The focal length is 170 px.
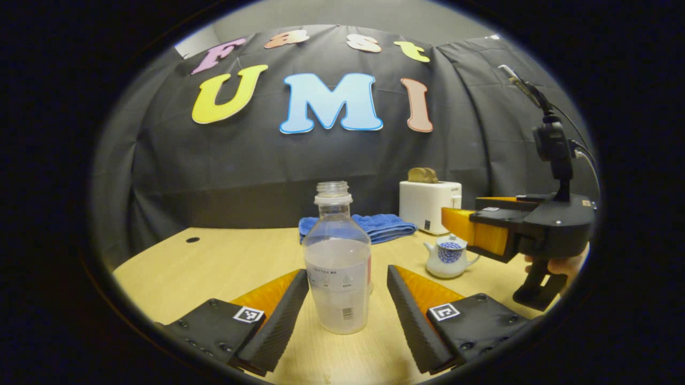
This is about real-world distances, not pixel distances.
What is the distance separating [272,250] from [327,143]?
43.1 centimetres

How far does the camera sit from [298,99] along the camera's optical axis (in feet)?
1.732

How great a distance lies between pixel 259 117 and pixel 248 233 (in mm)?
489

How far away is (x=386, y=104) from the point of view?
574 millimetres

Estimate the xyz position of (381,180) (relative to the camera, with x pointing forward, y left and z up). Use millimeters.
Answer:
(612, -142, 69)

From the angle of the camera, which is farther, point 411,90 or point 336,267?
point 411,90

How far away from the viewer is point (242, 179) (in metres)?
0.546

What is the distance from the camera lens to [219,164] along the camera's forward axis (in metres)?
0.521

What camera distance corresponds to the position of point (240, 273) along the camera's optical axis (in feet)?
0.928

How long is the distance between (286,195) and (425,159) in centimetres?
54.8

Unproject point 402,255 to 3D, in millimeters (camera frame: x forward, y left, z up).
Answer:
(359, -138, -154)

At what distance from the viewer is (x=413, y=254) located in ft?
1.171

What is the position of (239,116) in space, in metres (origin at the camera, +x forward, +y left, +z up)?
(0.506, 0.403, 0.357)

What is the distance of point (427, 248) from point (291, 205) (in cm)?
46.6

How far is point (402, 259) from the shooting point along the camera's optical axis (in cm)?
34.0

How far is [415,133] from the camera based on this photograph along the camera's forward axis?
1.931ft

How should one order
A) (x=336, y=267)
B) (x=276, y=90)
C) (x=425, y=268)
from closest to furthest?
(x=336, y=267)
(x=425, y=268)
(x=276, y=90)

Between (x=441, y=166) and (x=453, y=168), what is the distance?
0.067 metres

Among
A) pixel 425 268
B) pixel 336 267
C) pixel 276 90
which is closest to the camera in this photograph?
pixel 336 267

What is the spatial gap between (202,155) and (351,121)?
619mm

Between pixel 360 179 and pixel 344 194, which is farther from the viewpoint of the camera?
pixel 360 179

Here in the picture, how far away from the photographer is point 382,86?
56.0 centimetres

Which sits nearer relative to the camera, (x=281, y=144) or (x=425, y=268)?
(x=425, y=268)
